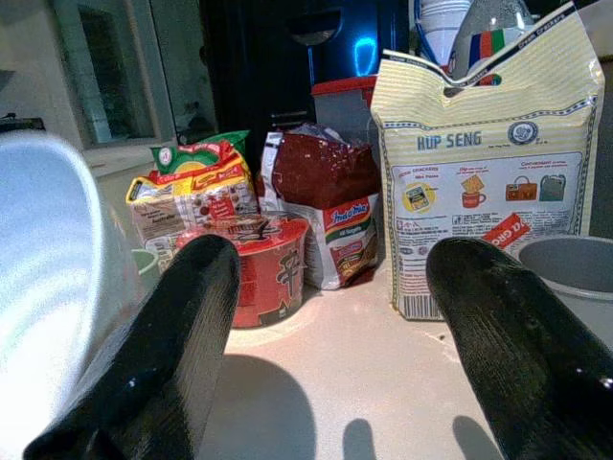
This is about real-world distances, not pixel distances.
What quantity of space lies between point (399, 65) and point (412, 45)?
0.208 m

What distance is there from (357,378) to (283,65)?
1.345 feet

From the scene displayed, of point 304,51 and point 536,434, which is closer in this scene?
point 536,434

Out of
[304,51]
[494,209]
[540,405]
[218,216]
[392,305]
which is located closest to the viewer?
[540,405]

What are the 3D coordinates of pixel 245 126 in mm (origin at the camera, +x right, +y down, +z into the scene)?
(-84, -141, 550)

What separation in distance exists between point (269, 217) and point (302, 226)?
0.056 meters

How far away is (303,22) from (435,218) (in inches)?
13.54

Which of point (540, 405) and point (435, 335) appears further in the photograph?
point (435, 335)

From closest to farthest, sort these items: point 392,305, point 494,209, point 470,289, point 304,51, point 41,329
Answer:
point 470,289 → point 41,329 → point 494,209 → point 392,305 → point 304,51

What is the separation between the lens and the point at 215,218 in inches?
17.44

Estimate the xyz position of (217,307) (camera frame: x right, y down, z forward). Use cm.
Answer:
(-1.8, 1.8, 8.1)

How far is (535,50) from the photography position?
28.1cm

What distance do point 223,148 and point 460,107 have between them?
292 mm

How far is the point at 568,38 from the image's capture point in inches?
10.40

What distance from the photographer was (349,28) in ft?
1.606

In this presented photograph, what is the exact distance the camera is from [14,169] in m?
0.157

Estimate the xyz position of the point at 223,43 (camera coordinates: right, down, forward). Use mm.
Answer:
(-112, -251, 530)

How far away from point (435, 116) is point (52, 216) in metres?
0.259

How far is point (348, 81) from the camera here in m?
0.434

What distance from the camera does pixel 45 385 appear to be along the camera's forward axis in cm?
16.3

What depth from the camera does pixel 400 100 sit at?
0.304 metres

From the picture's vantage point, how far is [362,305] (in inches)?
15.04

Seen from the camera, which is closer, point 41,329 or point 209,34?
point 41,329
